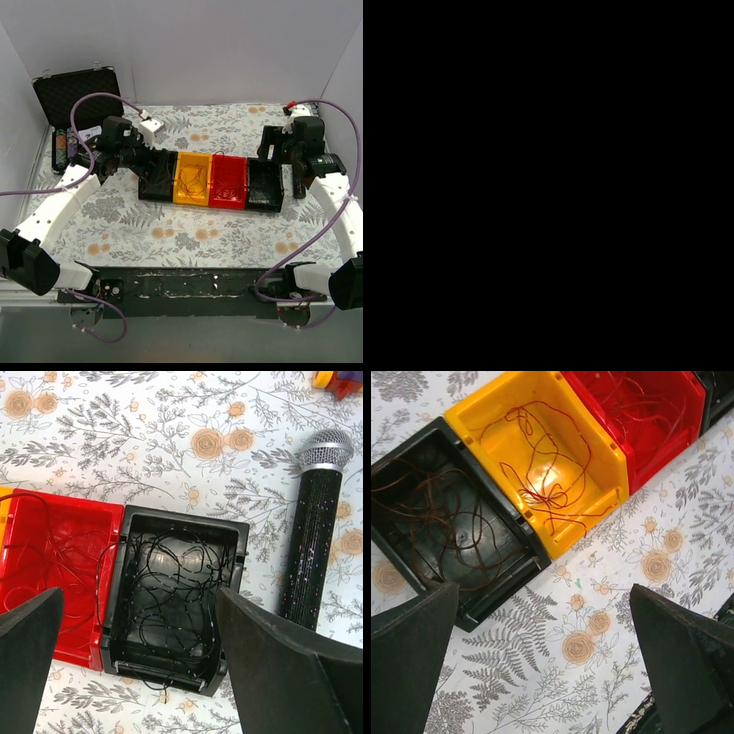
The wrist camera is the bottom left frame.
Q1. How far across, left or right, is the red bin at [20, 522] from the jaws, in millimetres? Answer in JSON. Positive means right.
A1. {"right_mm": -127}

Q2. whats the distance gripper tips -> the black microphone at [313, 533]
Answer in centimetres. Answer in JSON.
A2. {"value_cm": 24.2}

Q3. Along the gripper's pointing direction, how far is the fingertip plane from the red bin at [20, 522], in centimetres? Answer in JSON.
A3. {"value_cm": 14.5}

